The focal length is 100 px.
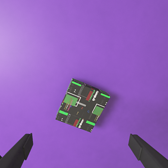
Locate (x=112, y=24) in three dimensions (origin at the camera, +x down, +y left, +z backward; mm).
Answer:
(-105, -48, -186)

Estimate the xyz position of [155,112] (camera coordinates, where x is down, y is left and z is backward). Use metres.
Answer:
(0.062, -0.155, -0.241)

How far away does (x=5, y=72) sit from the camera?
18.3 centimetres

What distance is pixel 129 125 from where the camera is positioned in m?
0.24

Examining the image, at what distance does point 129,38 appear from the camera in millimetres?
196

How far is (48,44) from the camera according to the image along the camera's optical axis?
0.18 metres

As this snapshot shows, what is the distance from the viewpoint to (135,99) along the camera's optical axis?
8.98 inches

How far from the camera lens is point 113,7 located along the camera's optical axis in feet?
0.59

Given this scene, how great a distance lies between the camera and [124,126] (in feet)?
0.80

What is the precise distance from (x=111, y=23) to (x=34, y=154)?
33.4cm

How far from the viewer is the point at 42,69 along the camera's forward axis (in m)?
0.19

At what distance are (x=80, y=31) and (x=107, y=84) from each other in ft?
0.37

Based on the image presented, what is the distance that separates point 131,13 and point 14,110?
11.53 inches

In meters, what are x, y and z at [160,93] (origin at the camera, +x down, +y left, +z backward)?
(0.020, -0.158, -0.231)

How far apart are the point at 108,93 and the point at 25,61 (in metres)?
0.18

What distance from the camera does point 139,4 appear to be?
0.18 metres
